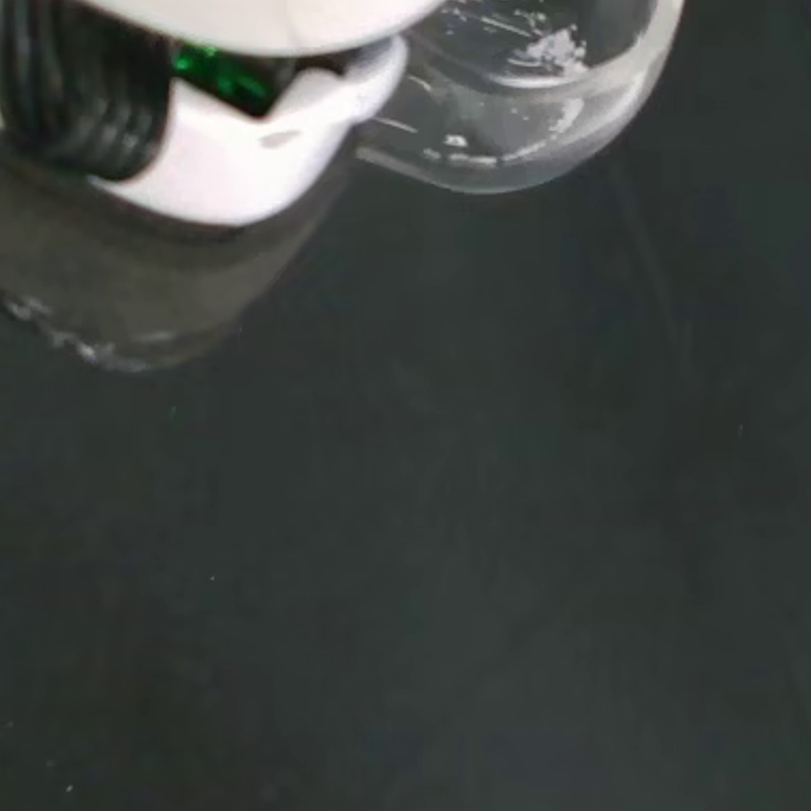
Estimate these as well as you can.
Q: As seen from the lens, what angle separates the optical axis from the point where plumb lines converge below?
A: 50 deg
